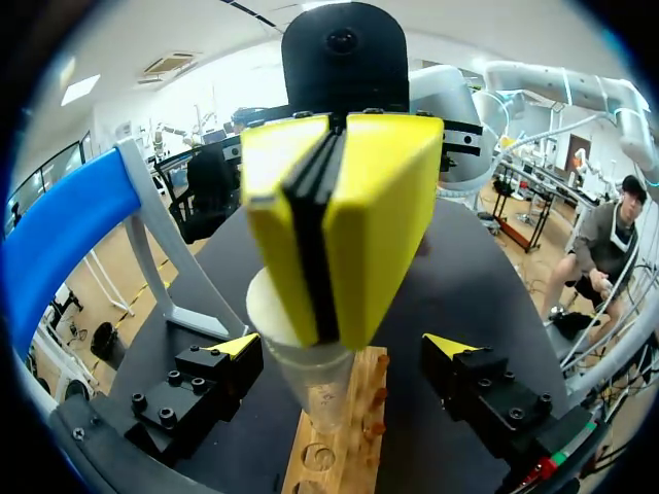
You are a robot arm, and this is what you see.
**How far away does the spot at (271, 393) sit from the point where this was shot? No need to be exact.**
20 cm

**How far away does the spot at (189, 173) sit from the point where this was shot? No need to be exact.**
91 cm

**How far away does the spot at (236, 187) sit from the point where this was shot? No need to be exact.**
109 cm

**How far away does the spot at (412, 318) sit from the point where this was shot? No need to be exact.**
29 cm

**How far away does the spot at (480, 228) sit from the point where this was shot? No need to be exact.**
49 cm

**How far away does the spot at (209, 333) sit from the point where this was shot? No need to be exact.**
26 cm

